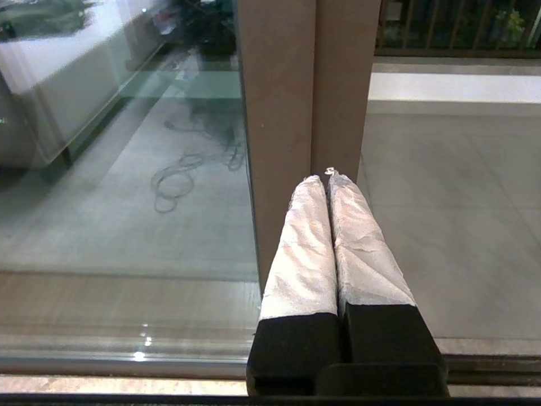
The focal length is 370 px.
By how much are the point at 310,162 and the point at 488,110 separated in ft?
5.818

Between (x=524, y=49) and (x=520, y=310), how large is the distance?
161.7 centimetres

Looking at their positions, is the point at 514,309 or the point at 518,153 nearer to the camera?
the point at 514,309

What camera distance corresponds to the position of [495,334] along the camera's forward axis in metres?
0.991

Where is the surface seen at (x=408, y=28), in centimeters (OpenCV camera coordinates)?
(73.4, -92.8, 190.8)

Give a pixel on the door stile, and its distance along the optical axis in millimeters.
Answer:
(342, 85), 433 millimeters

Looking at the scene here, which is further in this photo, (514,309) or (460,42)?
(460,42)

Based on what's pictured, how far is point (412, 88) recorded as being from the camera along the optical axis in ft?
6.210

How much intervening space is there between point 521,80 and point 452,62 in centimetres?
39.4

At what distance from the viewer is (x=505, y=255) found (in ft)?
3.876

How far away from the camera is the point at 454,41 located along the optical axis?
6.336 ft

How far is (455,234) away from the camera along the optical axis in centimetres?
125.1

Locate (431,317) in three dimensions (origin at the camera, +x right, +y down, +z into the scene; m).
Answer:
(0.467, 0.331, 1.027)

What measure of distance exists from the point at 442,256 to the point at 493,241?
0.720 feet

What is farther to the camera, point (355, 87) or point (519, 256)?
point (519, 256)

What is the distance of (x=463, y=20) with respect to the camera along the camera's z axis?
1865mm

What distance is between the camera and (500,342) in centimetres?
98.4

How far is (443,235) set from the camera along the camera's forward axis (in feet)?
4.065
